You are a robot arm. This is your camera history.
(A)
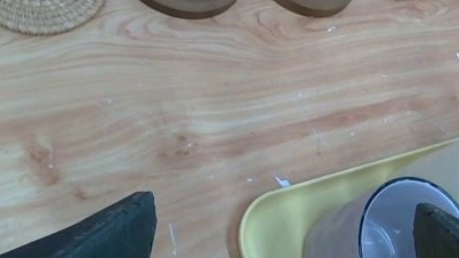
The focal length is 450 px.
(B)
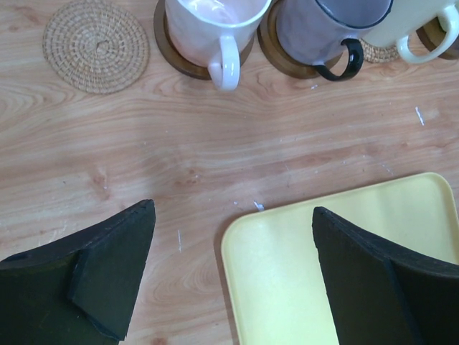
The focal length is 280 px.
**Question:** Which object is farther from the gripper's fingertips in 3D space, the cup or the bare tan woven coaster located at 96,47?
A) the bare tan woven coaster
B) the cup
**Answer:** A

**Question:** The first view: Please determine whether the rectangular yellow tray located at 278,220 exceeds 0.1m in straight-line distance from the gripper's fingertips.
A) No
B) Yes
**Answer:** B

